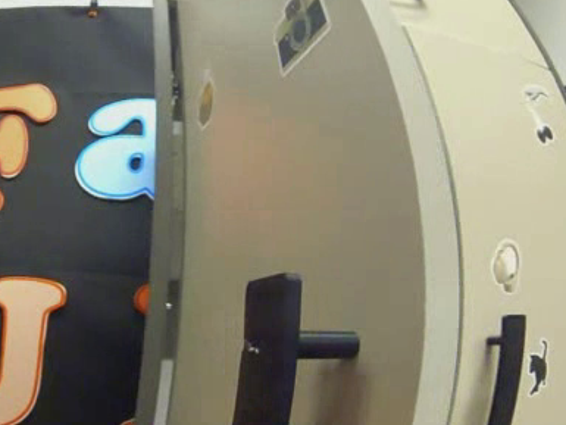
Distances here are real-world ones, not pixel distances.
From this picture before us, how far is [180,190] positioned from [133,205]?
1.458 ft

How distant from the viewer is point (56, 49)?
0.836 m

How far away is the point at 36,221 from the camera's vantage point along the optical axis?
0.717 m

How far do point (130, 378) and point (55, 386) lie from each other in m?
0.129

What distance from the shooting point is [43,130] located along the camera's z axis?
76.9cm

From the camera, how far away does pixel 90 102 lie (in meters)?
0.823

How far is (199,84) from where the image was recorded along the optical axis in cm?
37.0

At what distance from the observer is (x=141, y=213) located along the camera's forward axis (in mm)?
793

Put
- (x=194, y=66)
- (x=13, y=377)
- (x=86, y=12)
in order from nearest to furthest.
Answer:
1. (x=194, y=66)
2. (x=13, y=377)
3. (x=86, y=12)

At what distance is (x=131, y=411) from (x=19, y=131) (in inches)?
24.00

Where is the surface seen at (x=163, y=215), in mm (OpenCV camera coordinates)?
(-94, 3, 360)

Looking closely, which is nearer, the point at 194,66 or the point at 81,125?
the point at 194,66

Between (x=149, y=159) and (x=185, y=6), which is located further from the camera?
(x=149, y=159)

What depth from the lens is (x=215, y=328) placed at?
0.989ft

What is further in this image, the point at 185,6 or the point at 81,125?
the point at 81,125

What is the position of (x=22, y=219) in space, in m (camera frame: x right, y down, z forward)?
(-0.439, 0.010, 0.709)

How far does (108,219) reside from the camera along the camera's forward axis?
2.519 feet

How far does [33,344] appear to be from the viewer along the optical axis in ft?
2.150

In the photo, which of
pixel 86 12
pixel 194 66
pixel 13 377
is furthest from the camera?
pixel 86 12

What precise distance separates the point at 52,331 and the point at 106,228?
0.731ft

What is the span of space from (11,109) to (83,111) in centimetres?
14.0

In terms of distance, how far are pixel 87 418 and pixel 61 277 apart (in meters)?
0.282

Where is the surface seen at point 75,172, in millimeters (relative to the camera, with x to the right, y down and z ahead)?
(-361, -84, 770)
